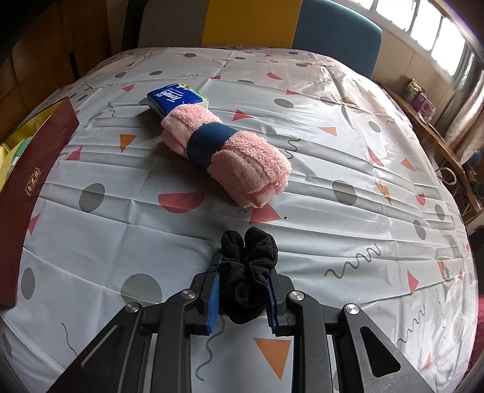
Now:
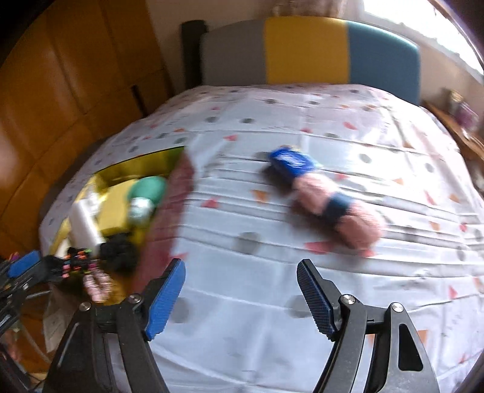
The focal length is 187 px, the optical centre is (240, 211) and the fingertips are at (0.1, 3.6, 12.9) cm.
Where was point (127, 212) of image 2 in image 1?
[7, 172]
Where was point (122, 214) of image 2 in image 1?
[5, 174]
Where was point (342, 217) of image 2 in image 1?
[216, 154]
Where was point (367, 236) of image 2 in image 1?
[251, 181]
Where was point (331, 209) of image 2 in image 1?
[200, 143]
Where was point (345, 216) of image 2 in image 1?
[219, 152]
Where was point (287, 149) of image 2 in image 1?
[174, 87]
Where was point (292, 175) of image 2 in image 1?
[166, 112]
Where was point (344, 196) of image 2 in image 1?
[226, 128]
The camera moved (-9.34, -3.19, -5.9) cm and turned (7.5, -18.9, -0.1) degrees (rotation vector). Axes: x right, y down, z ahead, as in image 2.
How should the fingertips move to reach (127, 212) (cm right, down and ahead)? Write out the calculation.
Same point in image 1: (7, 172)
Lens distortion: too large to triangulate
Estimated depth ~ 24.5 cm
Right of the camera ~ -17.2 cm
Down from the camera ~ 0.1 cm
Offset = (right, down, depth) - fingertips = (-17.2, 0.1, 24.5) - (0.1, 3.6, 12.9) = (-17.3, -3.5, 11.6) cm
Between the fingers? no
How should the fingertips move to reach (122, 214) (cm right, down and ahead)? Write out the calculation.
Same point in image 1: (5, 174)
Lens distortion: too large to triangulate
Estimated depth ~ 24.4 cm
Right of the camera ~ -18.1 cm
Down from the camera ~ 0.5 cm
Offset = (right, down, depth) - fingertips = (-18.1, 0.5, 24.4) - (0.1, 3.6, 12.9) = (-18.2, -3.1, 11.5) cm
Between the fingers? no
